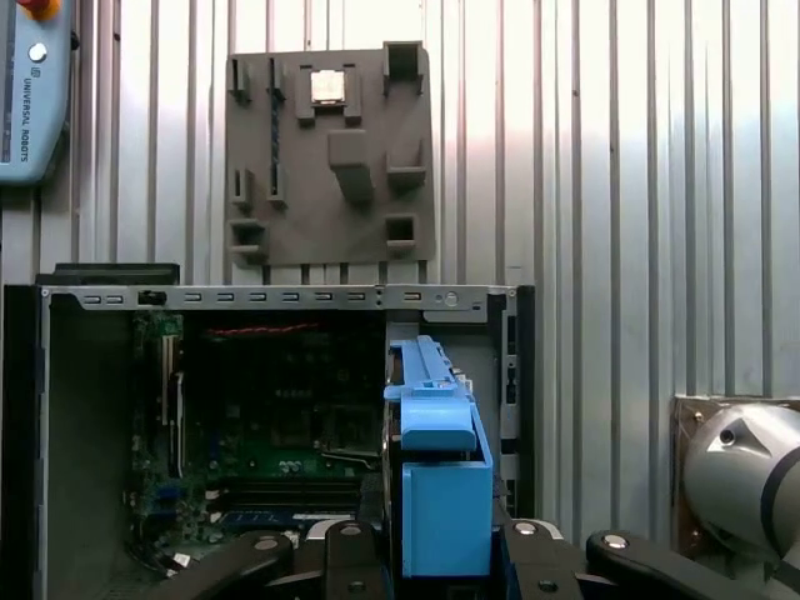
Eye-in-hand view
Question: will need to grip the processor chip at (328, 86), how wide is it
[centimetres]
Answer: 3.2

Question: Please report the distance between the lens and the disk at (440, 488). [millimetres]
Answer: 111

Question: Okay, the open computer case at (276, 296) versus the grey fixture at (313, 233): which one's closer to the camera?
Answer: open computer case

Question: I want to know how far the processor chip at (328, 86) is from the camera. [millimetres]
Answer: 491

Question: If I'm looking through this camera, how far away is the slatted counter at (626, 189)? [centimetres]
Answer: 51.3

